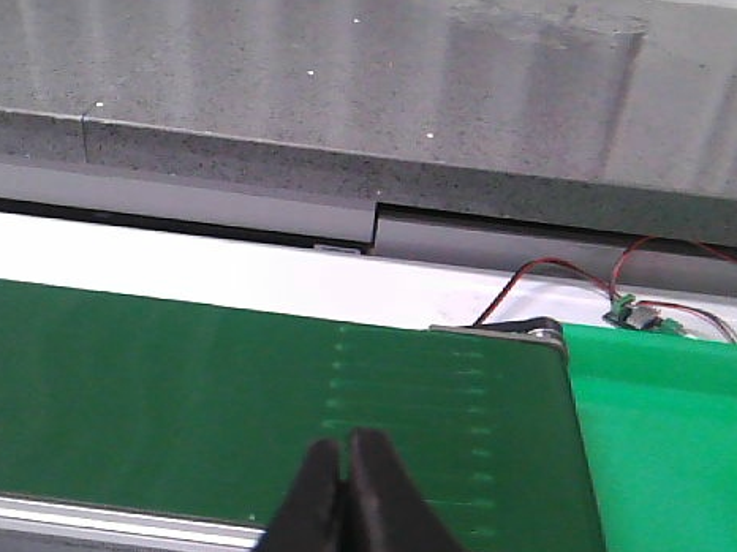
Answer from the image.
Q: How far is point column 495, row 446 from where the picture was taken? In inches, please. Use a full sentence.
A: Looking through the camera, point column 495, row 446 is about 14.4 in away.
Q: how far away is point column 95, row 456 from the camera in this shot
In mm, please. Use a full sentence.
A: The range from the camera to point column 95, row 456 is 338 mm.
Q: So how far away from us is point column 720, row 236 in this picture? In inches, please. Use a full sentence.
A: The camera is separated from point column 720, row 236 by 22.3 in.
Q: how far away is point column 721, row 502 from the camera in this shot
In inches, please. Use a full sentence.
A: The depth of point column 721, row 502 is 16.8 in.
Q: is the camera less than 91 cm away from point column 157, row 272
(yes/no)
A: Yes
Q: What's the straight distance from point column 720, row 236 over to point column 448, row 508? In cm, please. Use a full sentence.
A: distance from point column 720, row 236 to point column 448, row 508 is roughly 34.3 cm
